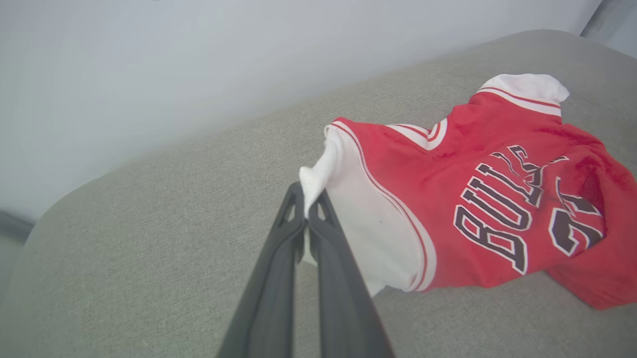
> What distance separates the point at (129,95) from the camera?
About 44.7 cm.
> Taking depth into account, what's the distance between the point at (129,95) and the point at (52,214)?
They're about 23.6 cm apart.
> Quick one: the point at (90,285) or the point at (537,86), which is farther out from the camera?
The point at (537,86) is more distant.
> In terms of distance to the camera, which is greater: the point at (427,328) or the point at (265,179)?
The point at (265,179) is further away.
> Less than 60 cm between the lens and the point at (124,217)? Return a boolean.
True
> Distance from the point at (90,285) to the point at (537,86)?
58.9 cm
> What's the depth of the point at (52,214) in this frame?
Its depth is about 34.2 cm.
